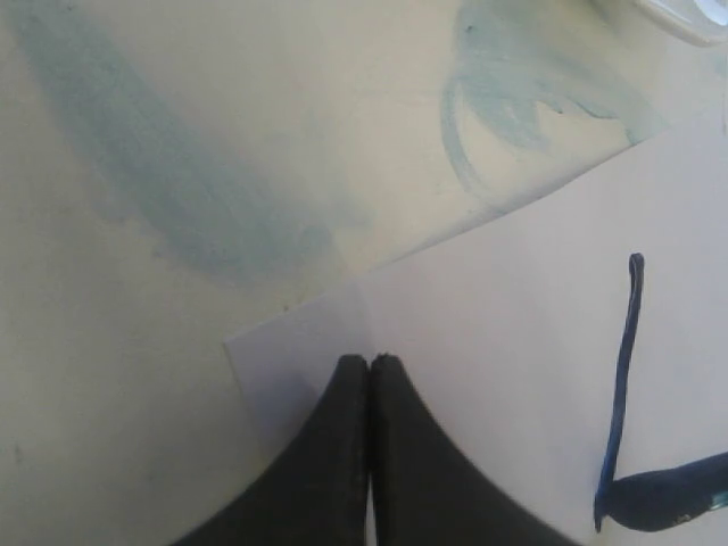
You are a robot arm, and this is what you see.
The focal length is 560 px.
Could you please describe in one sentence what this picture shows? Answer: A dark gripper reaches over a white sheet of paper marked with dark blue paint, lying on a pale surface with bluish-green smears, with part of a clear or whitish object at the top right.
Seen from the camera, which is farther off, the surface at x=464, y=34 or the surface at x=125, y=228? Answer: surface at x=464, y=34
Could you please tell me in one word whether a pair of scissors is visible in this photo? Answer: No
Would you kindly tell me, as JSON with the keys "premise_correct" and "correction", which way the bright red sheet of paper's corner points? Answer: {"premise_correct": false, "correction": "The sheet of paper is white, not bright red; its visible corner points to the left."}
